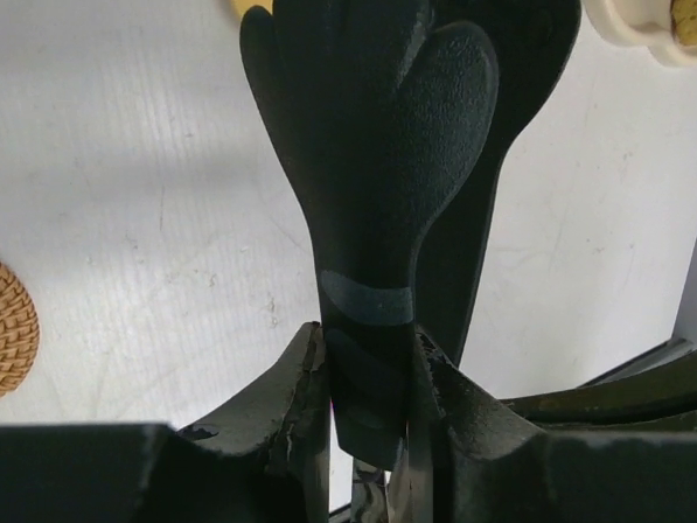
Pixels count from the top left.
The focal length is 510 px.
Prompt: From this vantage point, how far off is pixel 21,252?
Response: 25.0 centimetres.

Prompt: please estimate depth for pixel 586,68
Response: 40.2 centimetres.

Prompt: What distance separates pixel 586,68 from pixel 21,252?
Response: 41.1 centimetres.

